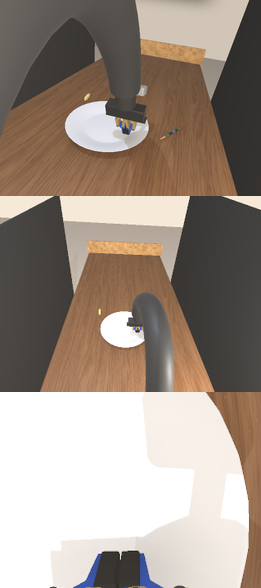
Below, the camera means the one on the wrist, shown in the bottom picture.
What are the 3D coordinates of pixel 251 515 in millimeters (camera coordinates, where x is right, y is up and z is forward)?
(67, -12, 121)

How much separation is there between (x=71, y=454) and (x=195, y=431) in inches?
2.35

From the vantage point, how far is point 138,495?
0.115m

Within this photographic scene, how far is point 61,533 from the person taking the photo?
0.117 meters

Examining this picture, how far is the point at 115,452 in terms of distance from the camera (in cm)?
11.6

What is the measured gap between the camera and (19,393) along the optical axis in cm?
11.4

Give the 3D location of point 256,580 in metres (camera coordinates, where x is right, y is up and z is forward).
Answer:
(0.076, -0.051, 0.121)

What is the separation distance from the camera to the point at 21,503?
11.7cm

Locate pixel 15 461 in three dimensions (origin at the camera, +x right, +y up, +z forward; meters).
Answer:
(-0.061, 0.017, 0.117)

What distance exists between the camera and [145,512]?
115 mm

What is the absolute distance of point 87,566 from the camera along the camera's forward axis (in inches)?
4.62

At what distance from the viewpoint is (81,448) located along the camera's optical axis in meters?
0.117

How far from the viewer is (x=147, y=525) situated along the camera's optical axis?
115mm
